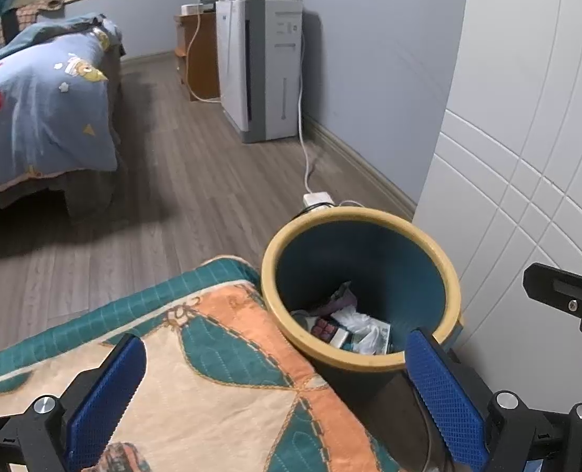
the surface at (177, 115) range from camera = 58.4in
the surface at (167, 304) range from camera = 14.4in
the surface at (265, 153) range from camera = 46.4in
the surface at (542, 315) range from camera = 14.7in
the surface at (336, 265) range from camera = 21.1in
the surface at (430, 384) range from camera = 3.5in
